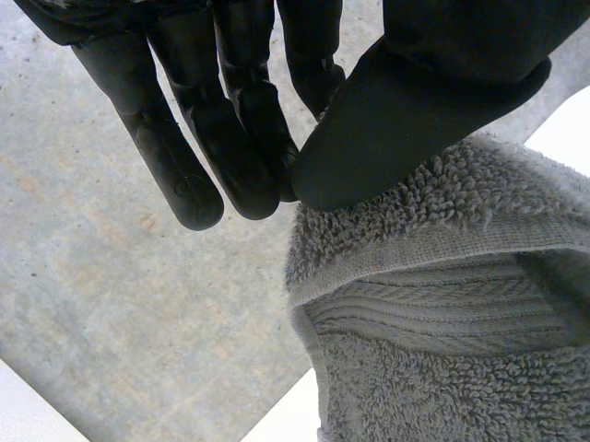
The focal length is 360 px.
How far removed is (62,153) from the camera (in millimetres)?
626

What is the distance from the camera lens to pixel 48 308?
0.61 meters

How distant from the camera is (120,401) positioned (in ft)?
2.07

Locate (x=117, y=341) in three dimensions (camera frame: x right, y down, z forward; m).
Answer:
(-0.314, 0.207, 0.633)

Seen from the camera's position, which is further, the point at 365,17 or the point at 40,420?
the point at 365,17

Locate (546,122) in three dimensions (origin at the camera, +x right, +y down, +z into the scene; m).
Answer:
(0.574, -0.232, 0.821)

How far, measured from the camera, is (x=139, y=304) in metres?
0.64

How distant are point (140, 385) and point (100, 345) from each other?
100 millimetres

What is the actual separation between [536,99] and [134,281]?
0.95 m

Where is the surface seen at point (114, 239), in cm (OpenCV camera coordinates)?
(-32.1, 2.8, 63.8)

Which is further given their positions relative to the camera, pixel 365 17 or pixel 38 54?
pixel 365 17

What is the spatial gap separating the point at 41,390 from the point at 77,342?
9.6cm

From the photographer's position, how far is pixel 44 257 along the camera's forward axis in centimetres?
61.5

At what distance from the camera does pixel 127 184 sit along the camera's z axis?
64.6cm

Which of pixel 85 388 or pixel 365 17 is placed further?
pixel 365 17

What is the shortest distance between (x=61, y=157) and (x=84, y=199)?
83mm

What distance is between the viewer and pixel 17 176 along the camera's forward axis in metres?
0.61

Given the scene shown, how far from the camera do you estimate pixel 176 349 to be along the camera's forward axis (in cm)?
65.3

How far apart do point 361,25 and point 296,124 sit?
0.853 ft

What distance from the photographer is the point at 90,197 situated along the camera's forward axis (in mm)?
633

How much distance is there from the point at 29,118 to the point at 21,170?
0.09 m
